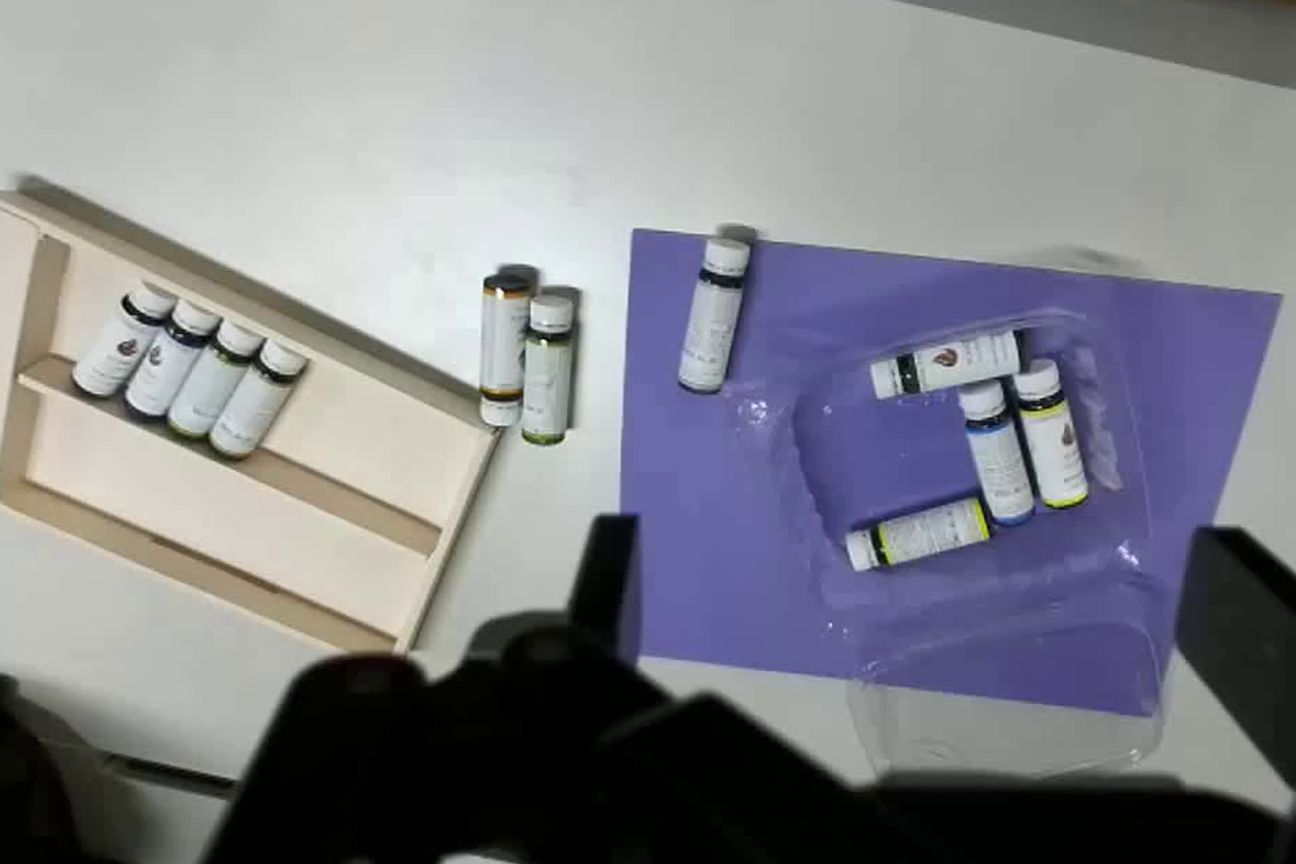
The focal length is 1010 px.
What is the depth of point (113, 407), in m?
0.565
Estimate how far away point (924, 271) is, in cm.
51.9
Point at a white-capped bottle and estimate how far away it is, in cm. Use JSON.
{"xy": [718, 291], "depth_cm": 51.1}
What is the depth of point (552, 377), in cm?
54.0
